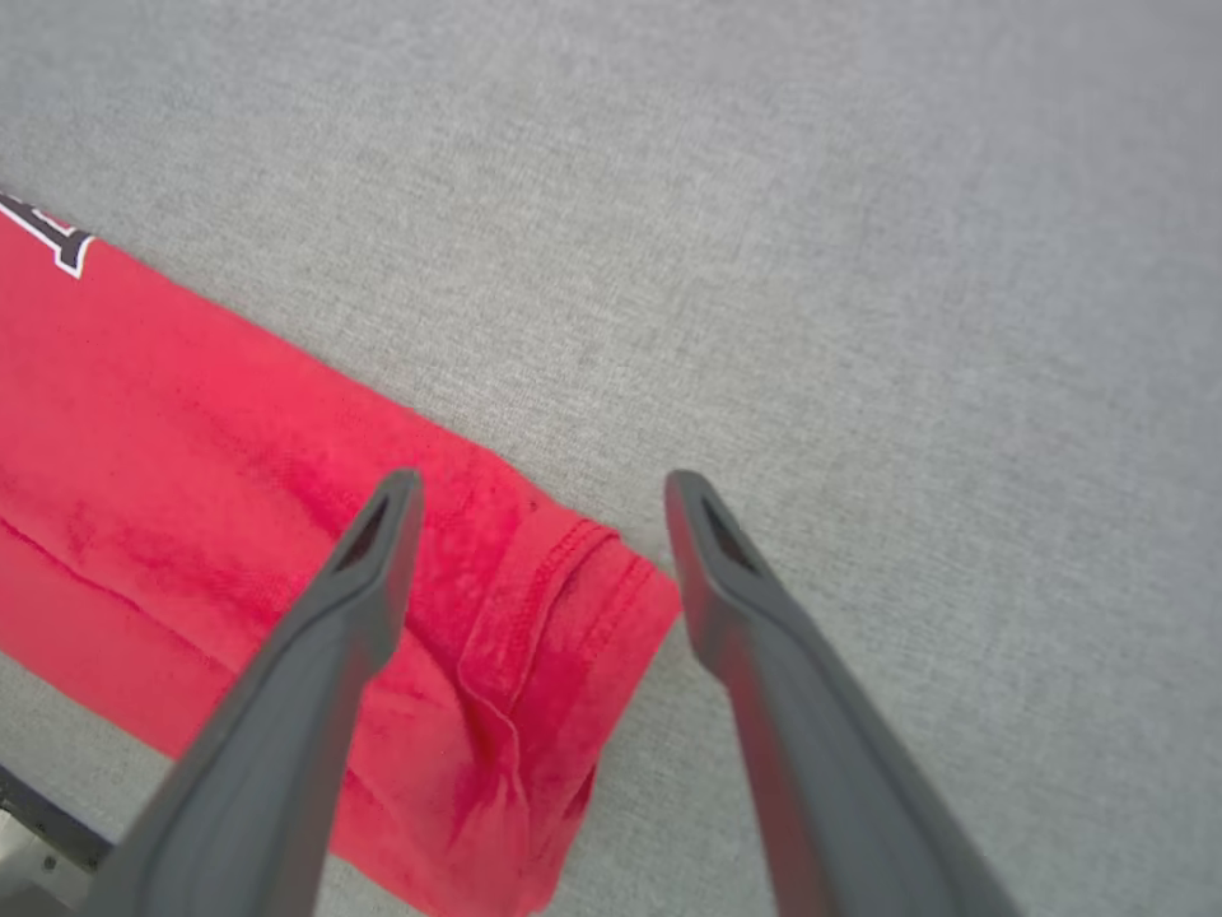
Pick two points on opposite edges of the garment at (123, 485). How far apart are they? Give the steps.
Actual span ≈ 13.0 cm
Edge pixels: (17, 660), (229, 312)
Span in pixels = √((229 - 17)² + (660 - 312)²) = 407 px
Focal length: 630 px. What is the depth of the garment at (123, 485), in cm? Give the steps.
Depth = focal length × actual span / span in pixels = 630 × 13.0 / 407 = 20.1 cm
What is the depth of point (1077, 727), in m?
0.172
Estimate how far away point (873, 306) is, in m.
0.205
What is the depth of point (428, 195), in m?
0.224
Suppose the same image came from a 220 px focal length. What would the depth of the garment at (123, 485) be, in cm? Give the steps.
Depth = focal length × actual span / span in pixels = 220 × 13.0 / 407 = 7.0 cm
